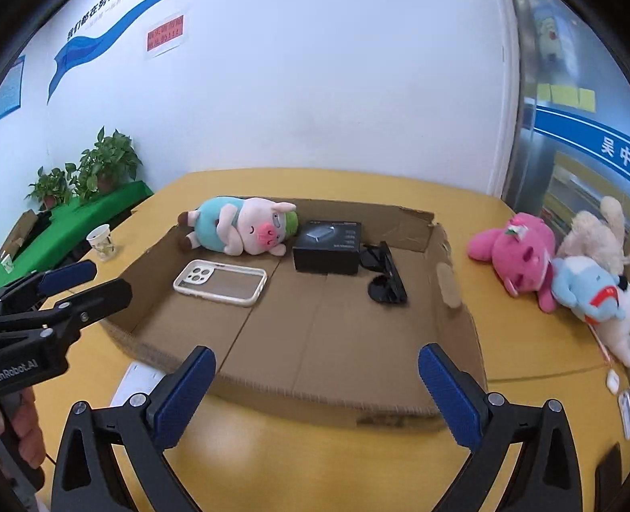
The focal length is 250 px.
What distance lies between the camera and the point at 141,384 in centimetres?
20.1

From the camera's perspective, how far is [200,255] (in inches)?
16.80

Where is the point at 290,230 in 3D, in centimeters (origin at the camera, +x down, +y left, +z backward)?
(-4.5, 4.3, -42.7)

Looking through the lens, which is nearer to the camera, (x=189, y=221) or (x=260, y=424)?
(x=260, y=424)

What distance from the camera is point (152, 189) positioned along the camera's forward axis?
1083mm

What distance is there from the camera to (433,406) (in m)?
0.206

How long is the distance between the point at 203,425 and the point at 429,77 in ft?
3.418

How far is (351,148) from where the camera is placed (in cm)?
84.2

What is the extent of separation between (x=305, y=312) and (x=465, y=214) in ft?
1.858

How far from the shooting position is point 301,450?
0.181 meters

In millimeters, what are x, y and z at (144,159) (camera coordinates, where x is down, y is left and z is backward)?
(-518, 878, -981)

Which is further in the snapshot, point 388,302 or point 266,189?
point 266,189

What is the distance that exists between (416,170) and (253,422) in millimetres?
915

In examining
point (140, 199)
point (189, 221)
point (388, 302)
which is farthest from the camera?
point (140, 199)

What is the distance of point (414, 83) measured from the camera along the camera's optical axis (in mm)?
650

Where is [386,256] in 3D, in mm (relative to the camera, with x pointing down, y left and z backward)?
(0, -112, -374)

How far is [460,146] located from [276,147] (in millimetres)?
699

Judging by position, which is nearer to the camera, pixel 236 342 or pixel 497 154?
pixel 236 342

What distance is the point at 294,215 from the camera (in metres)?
0.431

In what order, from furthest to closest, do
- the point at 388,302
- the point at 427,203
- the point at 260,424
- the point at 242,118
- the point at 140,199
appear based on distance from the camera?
the point at 140,199 > the point at 242,118 > the point at 427,203 > the point at 388,302 > the point at 260,424

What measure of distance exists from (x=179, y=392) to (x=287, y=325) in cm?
23.9

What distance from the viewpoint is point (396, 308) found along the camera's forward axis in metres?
0.324

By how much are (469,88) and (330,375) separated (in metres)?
0.976
